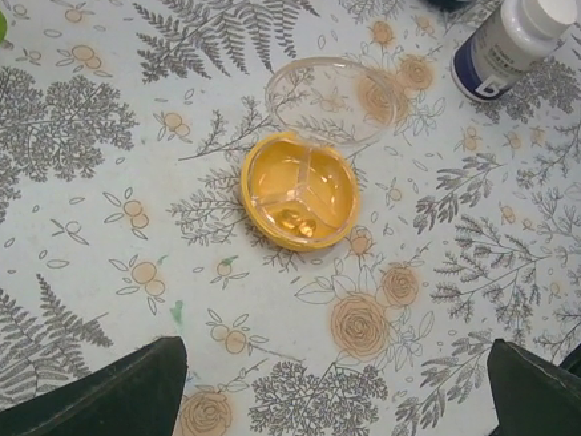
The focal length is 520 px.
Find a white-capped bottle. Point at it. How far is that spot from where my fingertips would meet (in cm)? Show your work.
Where the fingertips would meet: at (337, 353), depth ≈ 14.9 cm
White-capped bottle: at (512, 36), depth ≈ 35.6 cm
Forward = object depth − fingertip depth = 35.6 − 14.9 = 20.7 cm
Right of the fingertips ≈ 11.9 cm
Down from the fingertips ≈ -19.3 cm
Straight-line distance = √(forward² + right² + down²) = √(20.7² + 11.9² + (-19.3)²) = 30.7 cm
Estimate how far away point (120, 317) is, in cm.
26.5
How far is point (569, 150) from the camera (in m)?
0.45
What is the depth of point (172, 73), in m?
0.31
